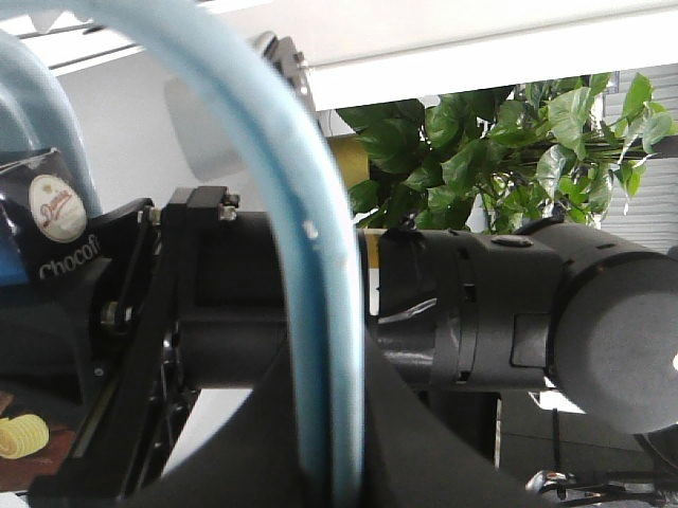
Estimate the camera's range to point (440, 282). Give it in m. Approx. 0.187 m.
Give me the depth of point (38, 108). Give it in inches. Approx. 6.9 in.
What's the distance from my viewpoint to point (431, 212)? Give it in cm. Approx. 176.2 cm.
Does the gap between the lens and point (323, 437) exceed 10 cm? No.
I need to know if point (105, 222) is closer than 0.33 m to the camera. Yes.
